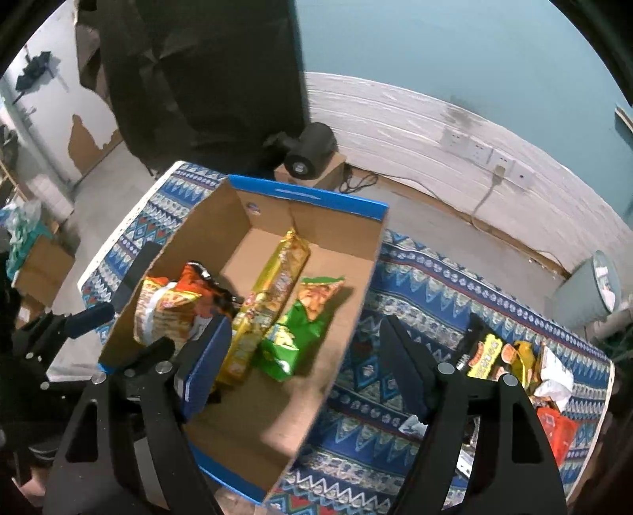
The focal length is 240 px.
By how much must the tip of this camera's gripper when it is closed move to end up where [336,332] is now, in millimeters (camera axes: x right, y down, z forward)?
(36, 57, 159)

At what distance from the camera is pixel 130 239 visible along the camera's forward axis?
41.8cm

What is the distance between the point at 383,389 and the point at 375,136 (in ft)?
2.606

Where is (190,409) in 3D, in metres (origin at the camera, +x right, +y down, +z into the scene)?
(-0.038, 0.049, 0.061)

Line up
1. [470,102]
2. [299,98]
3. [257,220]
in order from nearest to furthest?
[257,220] → [470,102] → [299,98]

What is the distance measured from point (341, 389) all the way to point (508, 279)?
0.809 metres

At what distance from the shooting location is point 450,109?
0.524m

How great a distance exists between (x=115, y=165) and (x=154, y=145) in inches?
57.15

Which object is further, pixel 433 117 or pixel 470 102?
pixel 433 117

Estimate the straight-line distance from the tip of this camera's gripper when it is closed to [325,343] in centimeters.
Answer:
17.1

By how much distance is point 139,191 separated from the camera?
3.781ft

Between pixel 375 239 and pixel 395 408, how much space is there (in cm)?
20.8

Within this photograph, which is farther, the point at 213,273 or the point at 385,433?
the point at 213,273

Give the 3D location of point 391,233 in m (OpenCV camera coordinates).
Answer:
(0.127, -0.033, 0.346)

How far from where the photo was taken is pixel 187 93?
419mm

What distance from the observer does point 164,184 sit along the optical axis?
1.561 ft

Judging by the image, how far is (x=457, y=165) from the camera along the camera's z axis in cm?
65.6

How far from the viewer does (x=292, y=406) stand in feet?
0.806

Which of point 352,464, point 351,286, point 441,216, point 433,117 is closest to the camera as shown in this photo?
point 352,464

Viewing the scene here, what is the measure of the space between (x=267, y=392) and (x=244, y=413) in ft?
0.132

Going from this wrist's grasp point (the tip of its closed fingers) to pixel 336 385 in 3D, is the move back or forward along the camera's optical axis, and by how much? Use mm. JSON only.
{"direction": "forward", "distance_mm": 118}

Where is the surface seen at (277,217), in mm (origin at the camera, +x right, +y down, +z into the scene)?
(-42, -56, 348)

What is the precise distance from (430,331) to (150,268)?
0.345m

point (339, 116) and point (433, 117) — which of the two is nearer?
point (433, 117)

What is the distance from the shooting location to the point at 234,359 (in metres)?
0.249

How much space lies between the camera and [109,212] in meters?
1.101

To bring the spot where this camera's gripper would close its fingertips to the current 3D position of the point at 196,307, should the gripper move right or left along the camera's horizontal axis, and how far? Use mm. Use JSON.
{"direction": "left", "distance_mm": 124}
